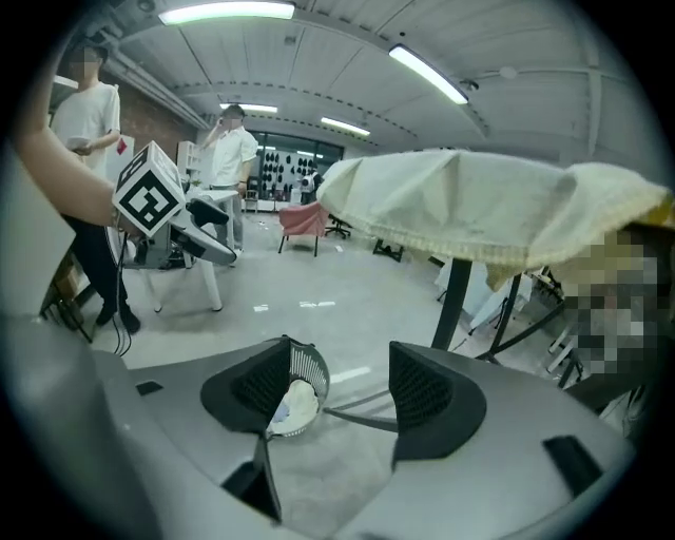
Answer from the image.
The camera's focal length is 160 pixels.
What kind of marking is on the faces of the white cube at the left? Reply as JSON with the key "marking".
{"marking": "black and white square fiducial marker"}

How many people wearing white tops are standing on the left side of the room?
Two people

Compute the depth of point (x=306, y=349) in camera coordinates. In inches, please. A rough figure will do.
Roughly 24 inches.

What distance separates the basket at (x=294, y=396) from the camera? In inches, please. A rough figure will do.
Around 22 inches.

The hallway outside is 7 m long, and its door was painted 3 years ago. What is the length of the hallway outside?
7 m

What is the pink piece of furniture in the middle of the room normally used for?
It is normally used for sitting on.

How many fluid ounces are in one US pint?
There are 16 US fluid ounces in one US pint.

